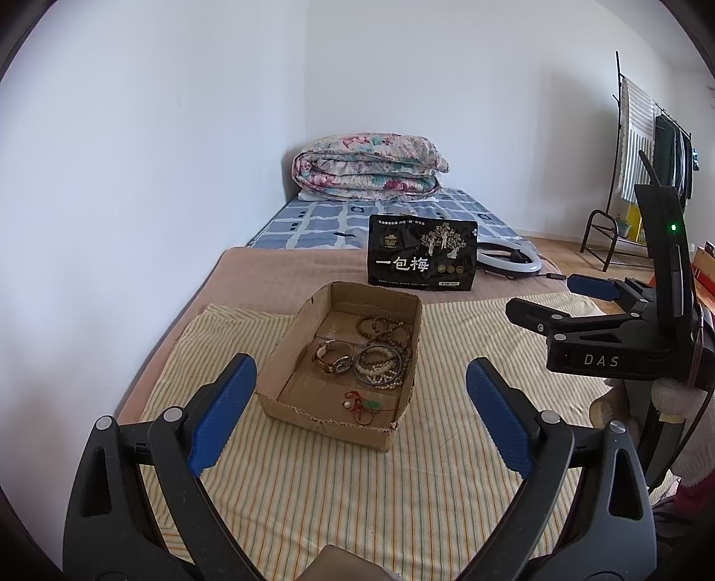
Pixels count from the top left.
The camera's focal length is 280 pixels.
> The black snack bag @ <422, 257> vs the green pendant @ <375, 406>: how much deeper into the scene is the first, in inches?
9.6 in.
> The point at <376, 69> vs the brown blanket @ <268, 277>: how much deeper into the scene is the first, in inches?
27.8 in.
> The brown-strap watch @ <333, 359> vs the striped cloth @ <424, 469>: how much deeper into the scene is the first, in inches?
5.7 in.
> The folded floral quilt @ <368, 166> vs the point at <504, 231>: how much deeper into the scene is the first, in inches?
8.5 in.
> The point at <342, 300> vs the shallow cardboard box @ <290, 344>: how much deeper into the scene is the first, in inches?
4.9 in.
